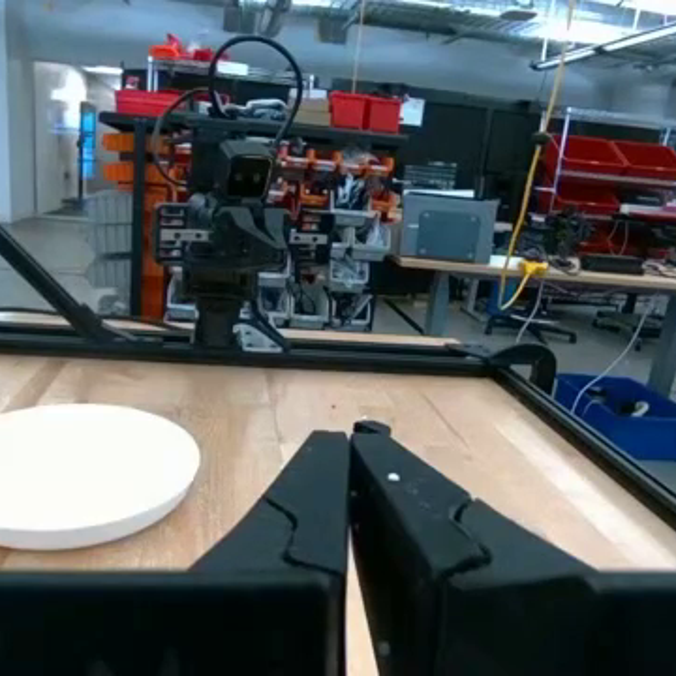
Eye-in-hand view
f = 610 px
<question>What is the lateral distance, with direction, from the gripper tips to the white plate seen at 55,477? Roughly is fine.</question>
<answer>18 cm to the left</answer>
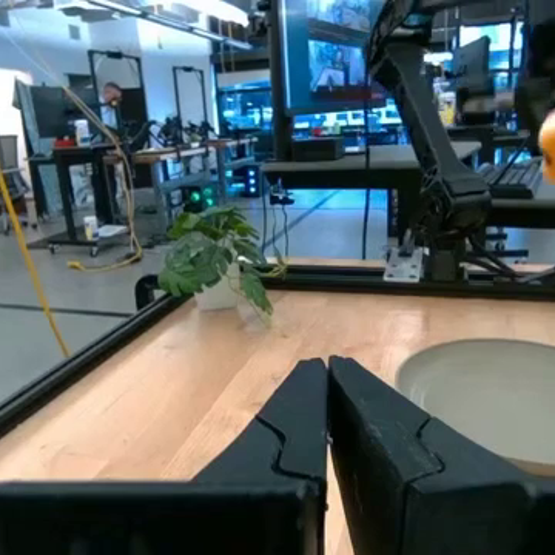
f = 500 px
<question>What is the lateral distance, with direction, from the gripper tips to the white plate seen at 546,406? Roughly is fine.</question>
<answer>23 cm to the right</answer>
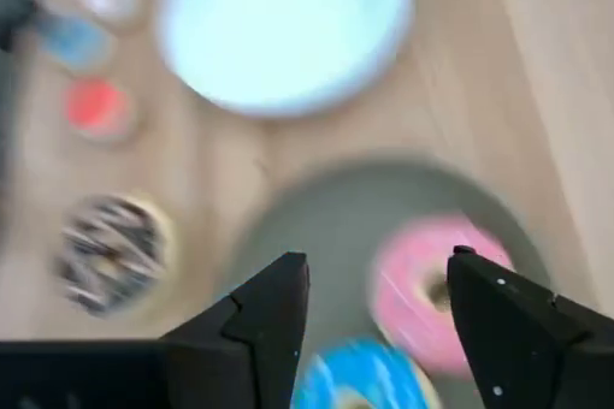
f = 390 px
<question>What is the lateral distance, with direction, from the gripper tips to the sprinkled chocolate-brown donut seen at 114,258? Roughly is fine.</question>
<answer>16 cm to the left</answer>
